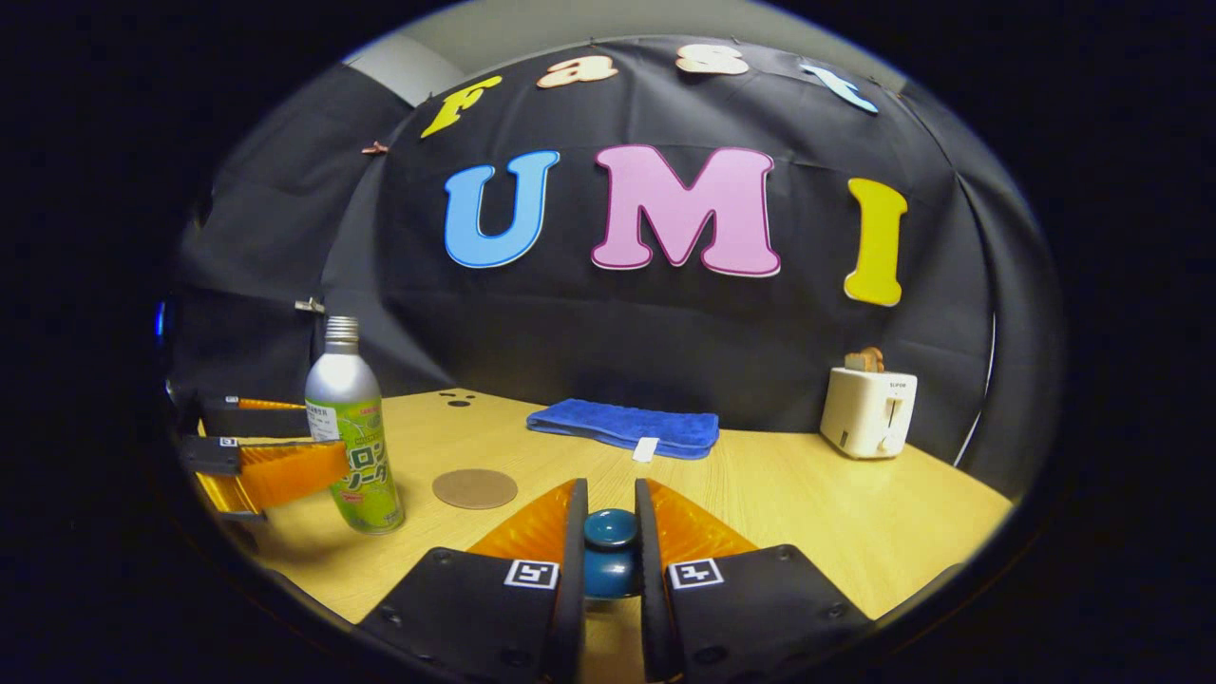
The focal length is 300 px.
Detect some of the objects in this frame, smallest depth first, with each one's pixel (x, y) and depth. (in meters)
- round brown coaster: [463, 488], 0.278 m
- blue towel: [689, 436], 0.486 m
- pink letter M: [730, 187], 0.493 m
- blue letter U: [465, 243], 0.672 m

